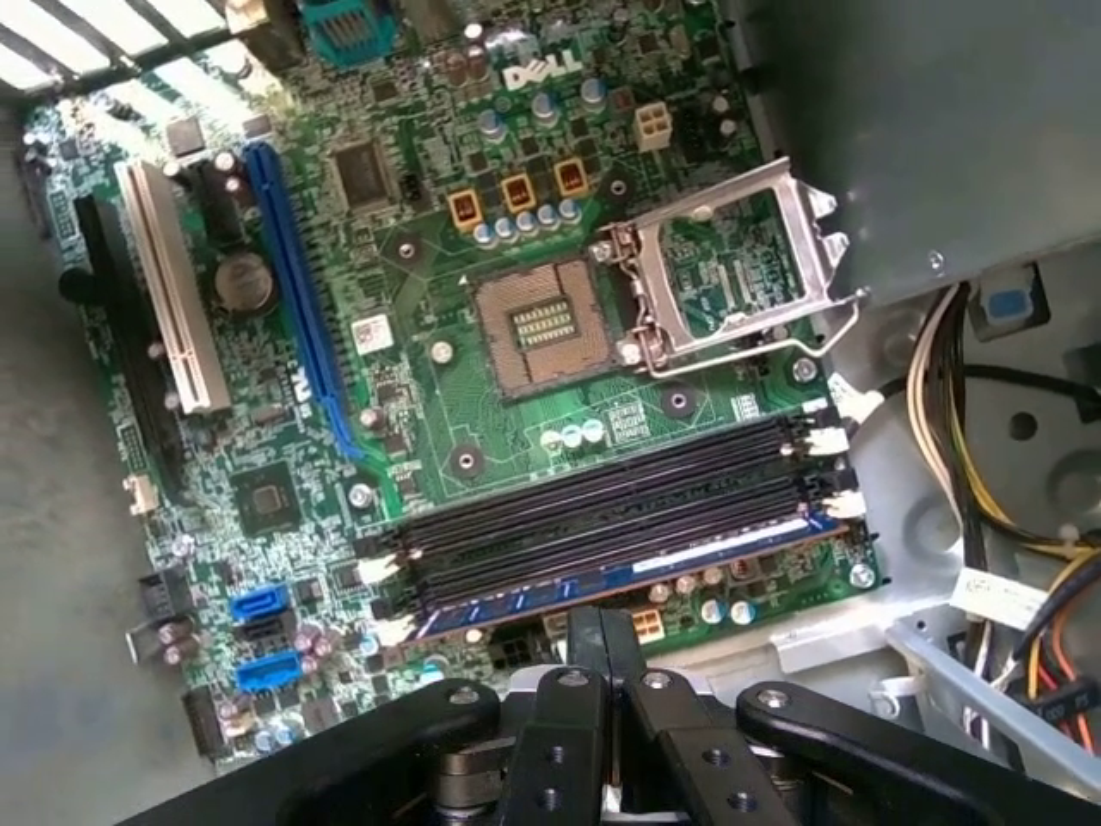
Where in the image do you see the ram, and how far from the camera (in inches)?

620,580, 7.8 inches

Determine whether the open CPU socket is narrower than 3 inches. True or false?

true

